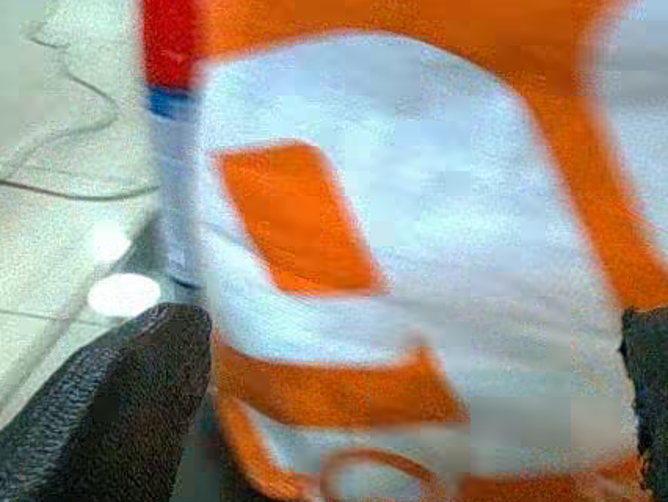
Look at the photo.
Comparing point (413, 385) and point (591, 65), the more distant object is point (413, 385).
Relative to the camera, point (485, 374) is deeper than point (101, 352) by 161 millimeters.
In camera coordinates, point (344, 355) has a depth of 250 millimeters.
In camera coordinates, point (272, 289) has a depth of 248 millimeters.
The depth at point (226, 163) is 238 millimeters.
